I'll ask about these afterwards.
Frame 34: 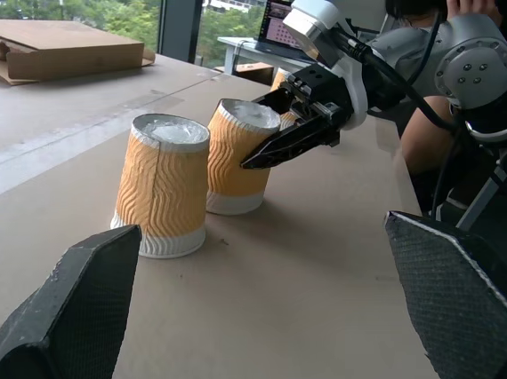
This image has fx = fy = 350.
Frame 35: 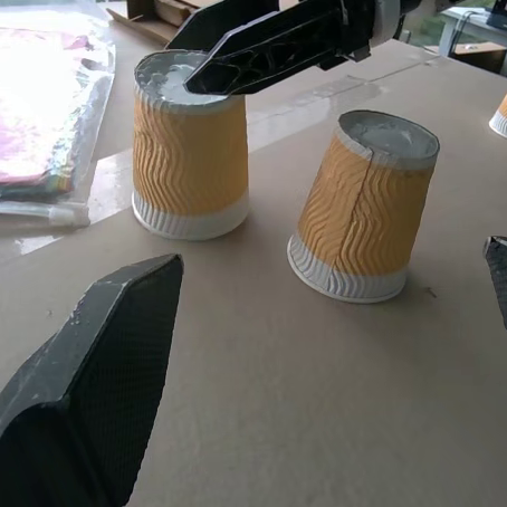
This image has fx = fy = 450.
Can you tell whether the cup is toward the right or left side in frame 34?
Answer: Left.
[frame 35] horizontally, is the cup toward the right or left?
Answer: Right.
